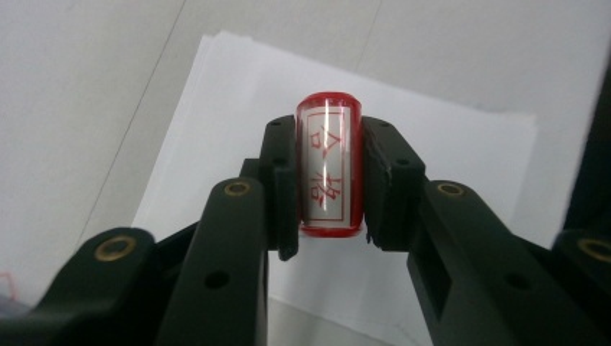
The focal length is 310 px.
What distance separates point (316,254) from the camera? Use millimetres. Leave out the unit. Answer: 136
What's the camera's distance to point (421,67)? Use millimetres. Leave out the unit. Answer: 147
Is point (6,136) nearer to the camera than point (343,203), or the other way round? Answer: point (343,203)
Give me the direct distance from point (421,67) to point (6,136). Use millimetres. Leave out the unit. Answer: 200
